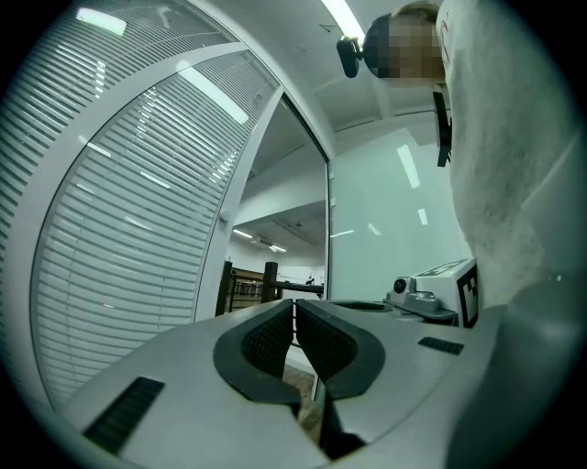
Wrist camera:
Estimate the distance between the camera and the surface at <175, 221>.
approximately 0.29 m

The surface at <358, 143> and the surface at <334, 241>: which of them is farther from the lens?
the surface at <358, 143>

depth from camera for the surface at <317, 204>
approximately 1.95 m

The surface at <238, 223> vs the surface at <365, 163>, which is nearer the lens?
the surface at <365, 163>

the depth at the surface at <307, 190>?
approximately 2.04 m

